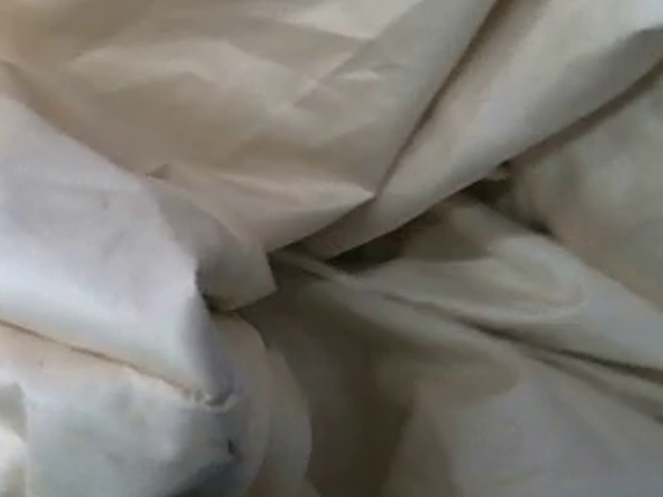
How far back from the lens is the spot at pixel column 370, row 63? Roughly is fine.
I'd estimate 4 in.
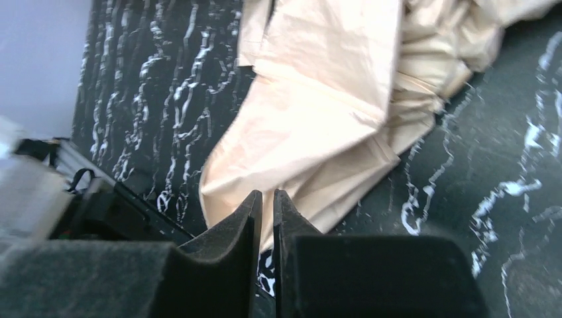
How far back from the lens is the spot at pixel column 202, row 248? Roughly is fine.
I'd estimate 3 in.
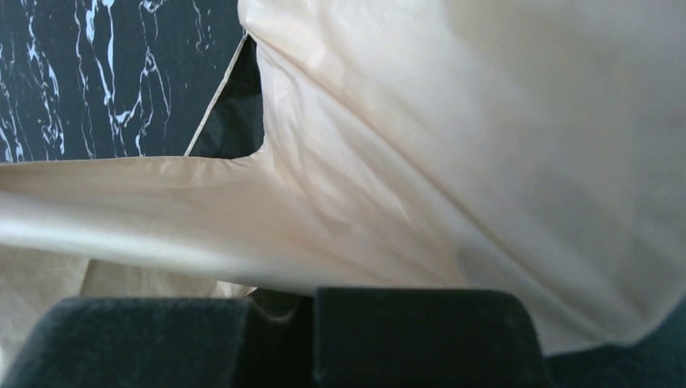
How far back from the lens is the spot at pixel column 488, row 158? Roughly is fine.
I'd estimate 5 in.
